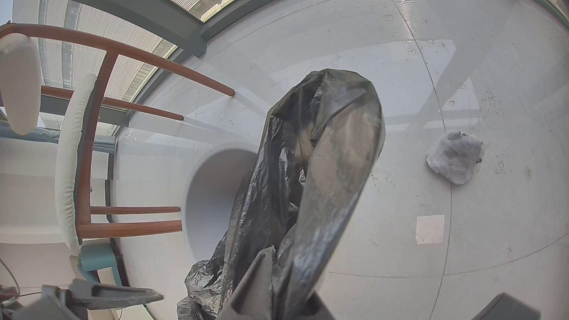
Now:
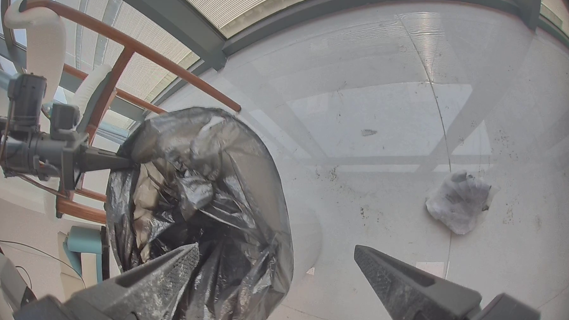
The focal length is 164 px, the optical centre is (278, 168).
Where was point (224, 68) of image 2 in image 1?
[206, 53]
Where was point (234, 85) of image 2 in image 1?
[221, 70]
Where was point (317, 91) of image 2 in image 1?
[310, 65]
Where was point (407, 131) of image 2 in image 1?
[402, 96]
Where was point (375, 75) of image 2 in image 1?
[365, 45]
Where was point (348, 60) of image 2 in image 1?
[337, 31]
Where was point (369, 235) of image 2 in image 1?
[380, 193]
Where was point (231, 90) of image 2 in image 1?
[219, 76]
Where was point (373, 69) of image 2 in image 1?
[363, 40]
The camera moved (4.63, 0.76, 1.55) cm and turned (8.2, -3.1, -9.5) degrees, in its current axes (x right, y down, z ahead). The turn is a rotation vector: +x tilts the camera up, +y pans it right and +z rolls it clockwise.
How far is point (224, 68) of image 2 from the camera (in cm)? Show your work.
Match in image 1: (206, 53)
Lens distortion: too large to triangulate
Depth ≈ 73.4 cm
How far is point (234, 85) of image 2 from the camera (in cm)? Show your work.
Match in image 1: (221, 70)
Lens distortion: too large to triangulate
Depth ≈ 63.2 cm
